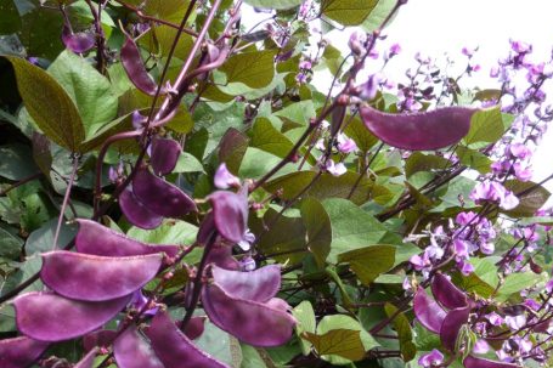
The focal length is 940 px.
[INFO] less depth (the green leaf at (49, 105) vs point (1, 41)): green leaf at (49, 105)
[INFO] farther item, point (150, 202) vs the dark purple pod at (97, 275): point (150, 202)
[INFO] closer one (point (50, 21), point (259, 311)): point (259, 311)
